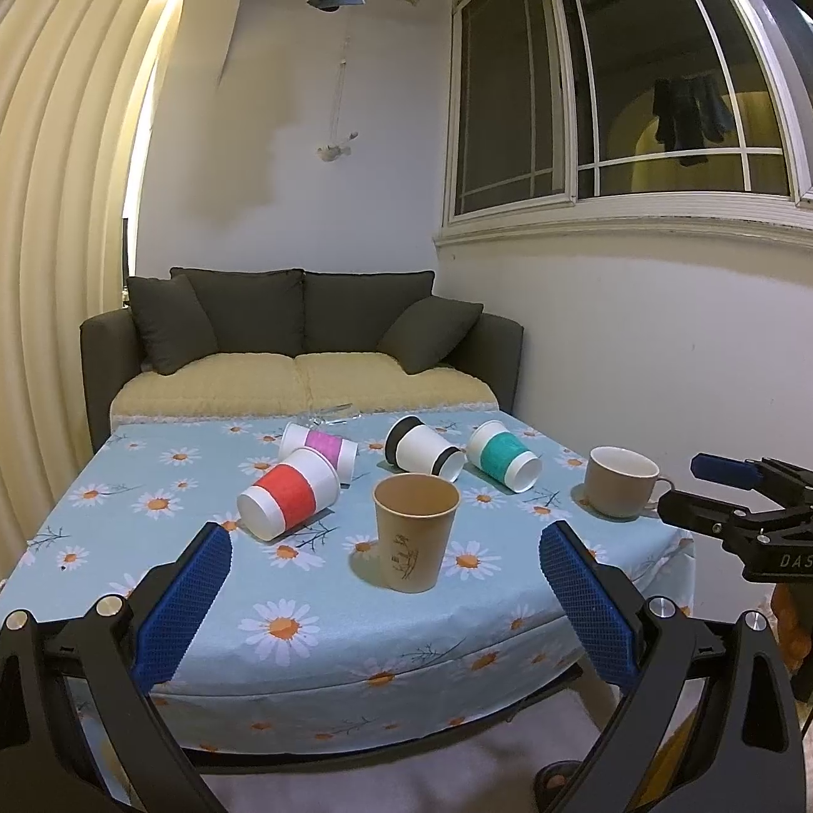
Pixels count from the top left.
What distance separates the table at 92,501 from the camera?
14.4 inches.
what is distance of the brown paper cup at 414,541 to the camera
11.3 inches.
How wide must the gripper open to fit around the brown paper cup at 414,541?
2.2 inches.
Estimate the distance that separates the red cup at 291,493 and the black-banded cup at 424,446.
7.8 inches.
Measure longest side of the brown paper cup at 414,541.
4.2 inches.
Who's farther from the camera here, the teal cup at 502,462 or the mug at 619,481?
The teal cup.
